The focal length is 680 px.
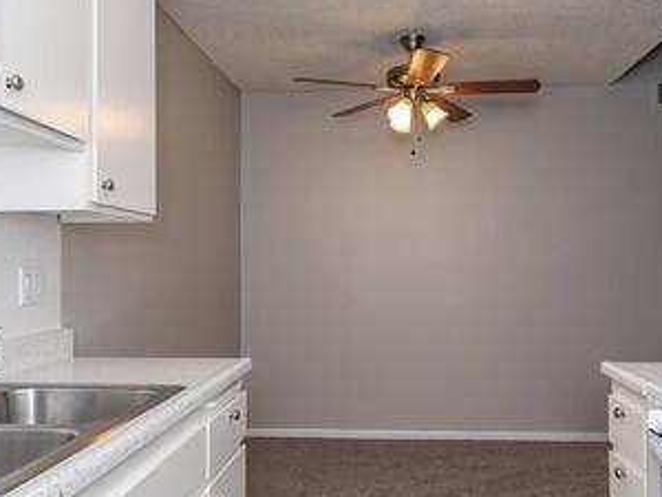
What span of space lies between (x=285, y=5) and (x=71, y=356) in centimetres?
186

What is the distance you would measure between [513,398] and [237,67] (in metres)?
2.82

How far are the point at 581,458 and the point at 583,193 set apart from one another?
5.78 ft

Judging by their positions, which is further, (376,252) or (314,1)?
(376,252)

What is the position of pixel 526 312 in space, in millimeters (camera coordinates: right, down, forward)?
(1357, 445, 4576)

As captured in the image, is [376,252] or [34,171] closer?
[34,171]

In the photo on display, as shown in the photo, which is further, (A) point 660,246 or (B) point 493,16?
(A) point 660,246

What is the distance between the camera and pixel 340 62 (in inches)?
160

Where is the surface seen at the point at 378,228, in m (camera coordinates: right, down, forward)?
(0.34, -0.13, 4.72)

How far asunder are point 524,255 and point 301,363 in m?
1.73

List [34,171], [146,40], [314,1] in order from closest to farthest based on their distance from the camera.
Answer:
[34,171], [146,40], [314,1]

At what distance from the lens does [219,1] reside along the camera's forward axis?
3.15 meters

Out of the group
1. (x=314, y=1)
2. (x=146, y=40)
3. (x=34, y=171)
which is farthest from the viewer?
(x=314, y=1)

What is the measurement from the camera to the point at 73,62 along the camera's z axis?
5.58 feet

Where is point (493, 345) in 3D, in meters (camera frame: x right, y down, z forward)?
(1.13, 0.68, 4.60)

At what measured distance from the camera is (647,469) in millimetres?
1641

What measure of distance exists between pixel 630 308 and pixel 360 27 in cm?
265

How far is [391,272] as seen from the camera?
470 cm

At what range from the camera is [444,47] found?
374 cm

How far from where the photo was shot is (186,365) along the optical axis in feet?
6.71

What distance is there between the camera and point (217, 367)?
2.00 meters

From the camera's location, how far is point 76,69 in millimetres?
1712

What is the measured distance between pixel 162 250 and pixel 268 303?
5.44 ft
